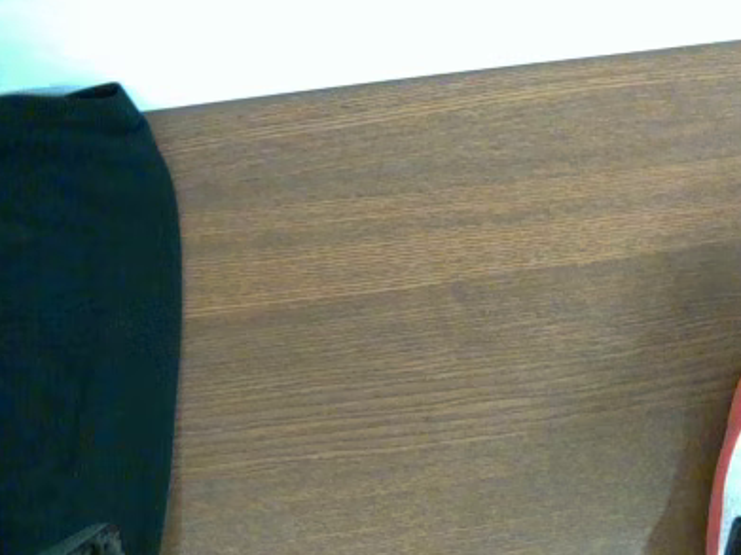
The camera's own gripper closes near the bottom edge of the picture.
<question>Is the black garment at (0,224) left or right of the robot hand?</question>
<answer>Left</answer>
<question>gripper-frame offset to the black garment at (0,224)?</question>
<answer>11.0 inches left, then 1.4 inches down, then 12.4 inches forward</answer>
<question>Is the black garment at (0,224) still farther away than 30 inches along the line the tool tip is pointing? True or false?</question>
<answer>False</answer>
